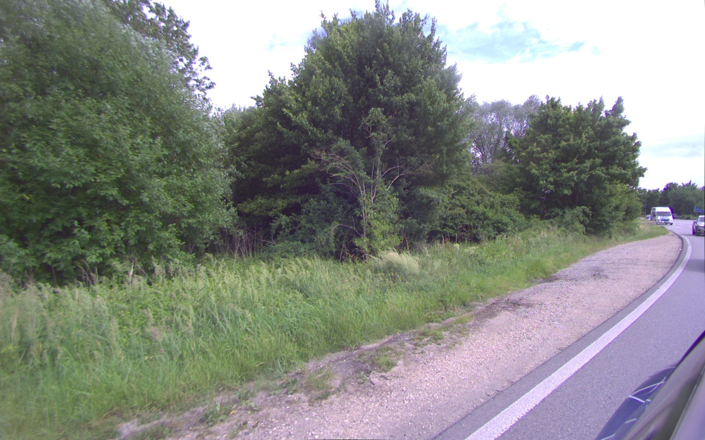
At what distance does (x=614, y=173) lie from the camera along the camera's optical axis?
2321cm

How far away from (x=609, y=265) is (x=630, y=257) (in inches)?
117

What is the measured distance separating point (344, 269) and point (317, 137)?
594cm

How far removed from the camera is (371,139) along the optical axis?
1229 centimetres

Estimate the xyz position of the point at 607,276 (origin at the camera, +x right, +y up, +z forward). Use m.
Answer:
(7.06, -1.59, 9.93)

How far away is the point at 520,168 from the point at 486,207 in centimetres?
1013

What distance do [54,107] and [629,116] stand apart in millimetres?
30431

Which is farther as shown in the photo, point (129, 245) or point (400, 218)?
point (400, 218)

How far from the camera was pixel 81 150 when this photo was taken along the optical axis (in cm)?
624

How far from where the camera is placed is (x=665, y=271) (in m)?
10.6

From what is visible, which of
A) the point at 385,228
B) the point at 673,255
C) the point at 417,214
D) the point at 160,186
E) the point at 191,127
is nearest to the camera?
the point at 160,186

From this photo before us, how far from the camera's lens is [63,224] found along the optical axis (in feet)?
25.8

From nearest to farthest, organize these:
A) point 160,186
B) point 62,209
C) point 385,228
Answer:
point 62,209
point 160,186
point 385,228

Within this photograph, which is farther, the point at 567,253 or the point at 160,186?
the point at 567,253

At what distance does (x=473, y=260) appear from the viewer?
1119 centimetres

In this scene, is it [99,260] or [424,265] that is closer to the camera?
[99,260]

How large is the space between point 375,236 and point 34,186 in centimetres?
808

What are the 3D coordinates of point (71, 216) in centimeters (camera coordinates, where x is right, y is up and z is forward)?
(-501, -2, 661)

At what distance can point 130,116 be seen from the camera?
25.1 feet

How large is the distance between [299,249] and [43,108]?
741 centimetres

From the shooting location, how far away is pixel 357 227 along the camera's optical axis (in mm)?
12535

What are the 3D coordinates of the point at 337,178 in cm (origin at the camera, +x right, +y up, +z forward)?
(-37, 130, 1321)

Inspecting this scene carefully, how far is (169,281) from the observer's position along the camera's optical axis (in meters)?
7.58
